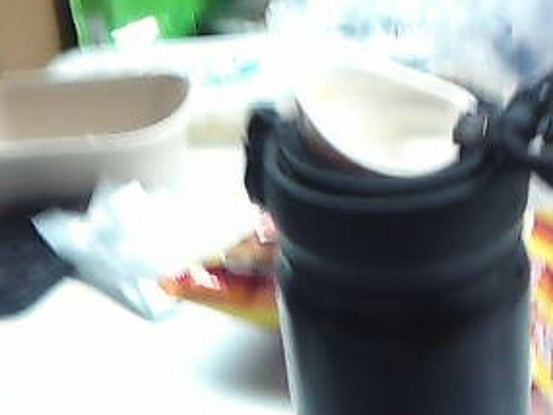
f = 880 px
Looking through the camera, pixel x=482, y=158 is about 19.3 cm away.
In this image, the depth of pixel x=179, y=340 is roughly 46.9 cm.
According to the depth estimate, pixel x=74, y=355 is 46.9 cm from the camera.
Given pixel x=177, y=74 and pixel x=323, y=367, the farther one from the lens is pixel x=177, y=74.
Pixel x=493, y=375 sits 21.5 cm from the camera.
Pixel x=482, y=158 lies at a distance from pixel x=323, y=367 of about 6.5 cm.
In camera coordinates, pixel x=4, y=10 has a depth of 67.8 cm.
